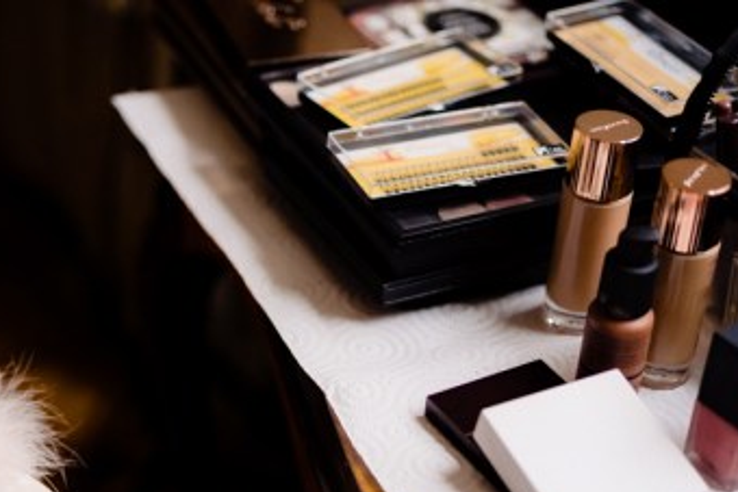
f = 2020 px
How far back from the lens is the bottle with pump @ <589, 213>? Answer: I'd estimate 100.1cm.
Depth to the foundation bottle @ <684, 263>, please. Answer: Around 97.7cm.
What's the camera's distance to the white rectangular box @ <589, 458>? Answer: The depth is 94.3cm.
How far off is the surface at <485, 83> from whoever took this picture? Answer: The camera is 112.7cm from the surface at <485, 83>.
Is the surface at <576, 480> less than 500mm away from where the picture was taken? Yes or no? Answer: No.
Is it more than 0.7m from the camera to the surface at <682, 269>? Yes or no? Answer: Yes.
